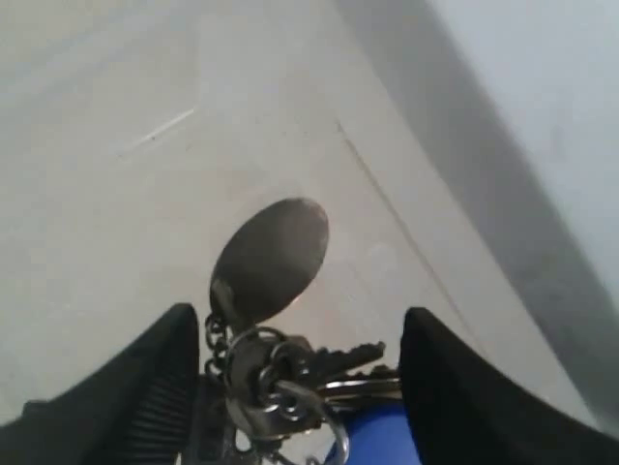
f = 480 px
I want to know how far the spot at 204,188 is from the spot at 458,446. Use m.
That's roughly 0.227 m.
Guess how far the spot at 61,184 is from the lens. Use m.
It's roughly 0.262 m from the lens.
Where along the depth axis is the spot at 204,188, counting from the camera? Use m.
Roughly 0.281 m.
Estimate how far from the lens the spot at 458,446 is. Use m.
That's 0.077 m.
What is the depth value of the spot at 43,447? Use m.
0.061 m, roughly.
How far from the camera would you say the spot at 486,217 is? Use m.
Looks like 0.323 m.
